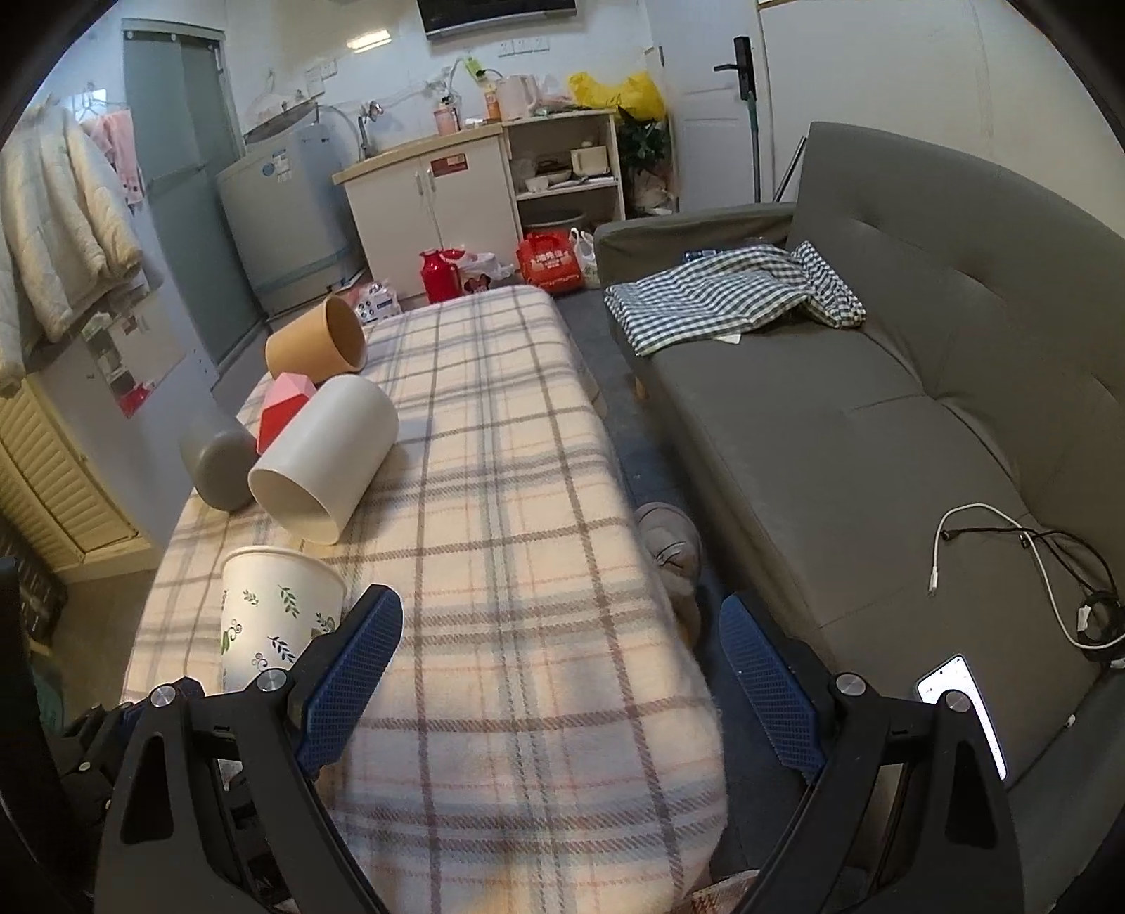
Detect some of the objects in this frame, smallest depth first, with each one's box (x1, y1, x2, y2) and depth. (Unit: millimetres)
white paper cup: [221, 546, 346, 692]; 156 mm
checkered cloth: [124, 287, 726, 914]; 159 mm
white cylinder: [249, 375, 399, 545]; 215 mm
gray cup: [179, 401, 257, 512]; 256 mm
brown cup: [265, 295, 366, 384]; 360 mm
checkered cloth: [606, 242, 866, 356]; 765 mm
washing machine: [217, 106, 364, 319]; 1401 mm
red bag: [518, 230, 584, 294]; 1661 mm

